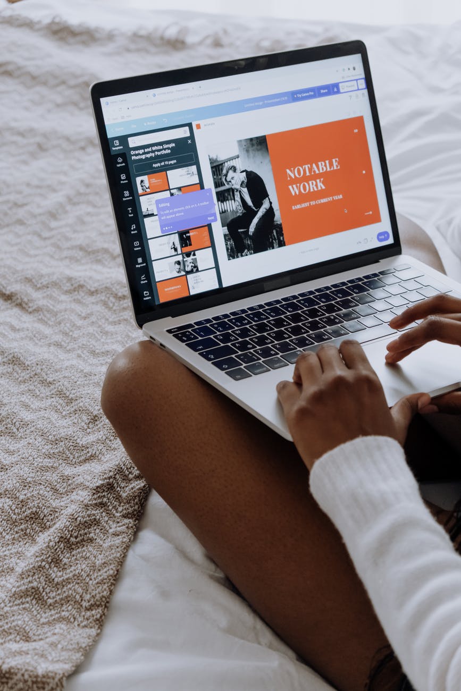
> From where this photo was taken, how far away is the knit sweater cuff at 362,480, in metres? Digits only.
0.785
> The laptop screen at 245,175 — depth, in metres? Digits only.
1.051
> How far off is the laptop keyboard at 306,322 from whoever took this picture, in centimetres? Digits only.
102.6
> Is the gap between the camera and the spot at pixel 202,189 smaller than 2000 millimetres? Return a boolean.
True
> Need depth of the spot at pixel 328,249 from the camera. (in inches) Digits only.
43.5
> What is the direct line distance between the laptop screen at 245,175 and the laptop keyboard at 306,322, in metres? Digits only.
0.166
